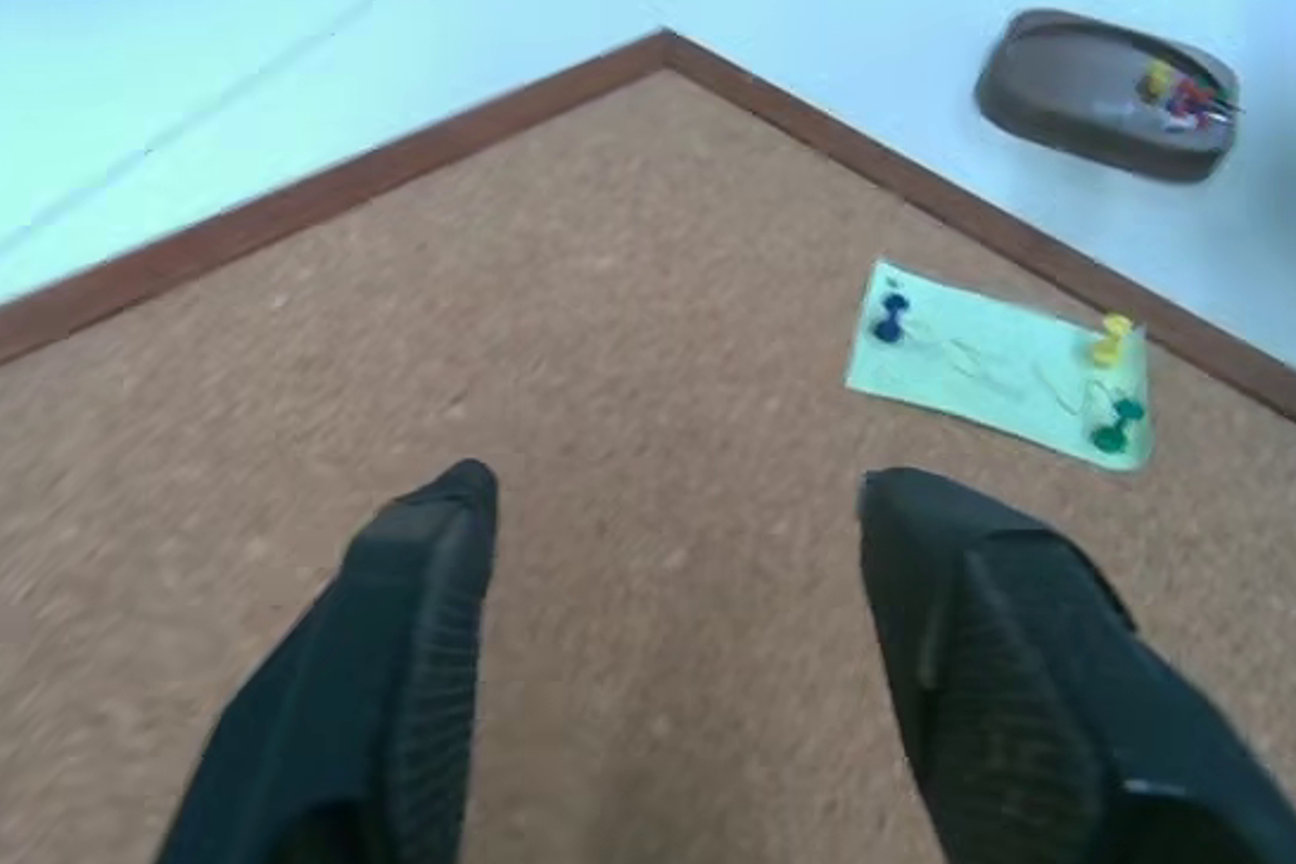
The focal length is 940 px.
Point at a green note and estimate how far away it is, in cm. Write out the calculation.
Position in the image: (976, 357)
Opposite edges: (858, 329), (1148, 405)
Size in pixels = sqrt((1148 - 858)^2 + (405 - 329)^2) = 300 px
Real size ≈ 7.2 cm
Distance from the camera = focal length * real size / size in pixels = 940 * 7.2 / 300 = 22.6 cm
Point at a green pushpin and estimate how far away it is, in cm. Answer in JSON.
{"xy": [1109, 437], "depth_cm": 22.6}
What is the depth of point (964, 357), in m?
0.243
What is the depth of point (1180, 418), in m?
0.236
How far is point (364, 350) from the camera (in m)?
0.226
